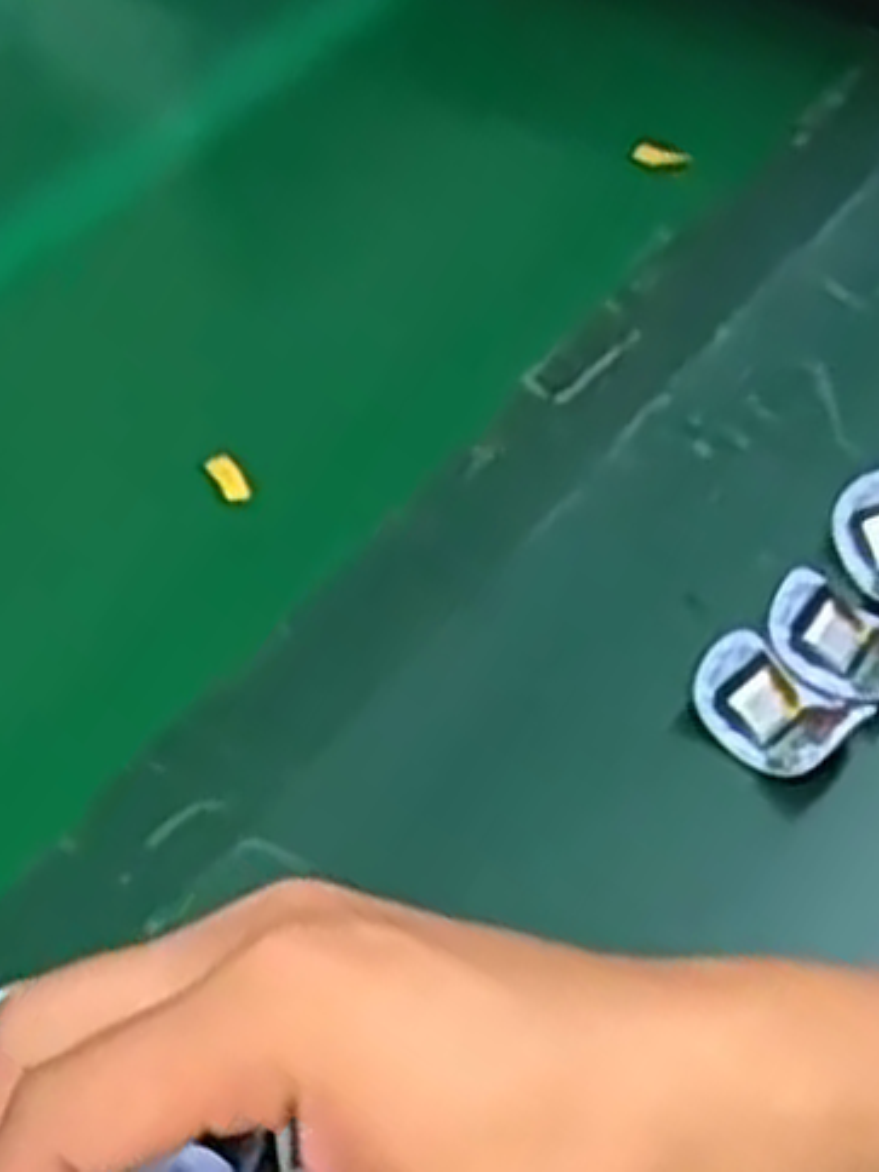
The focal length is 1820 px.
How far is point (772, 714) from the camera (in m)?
0.474
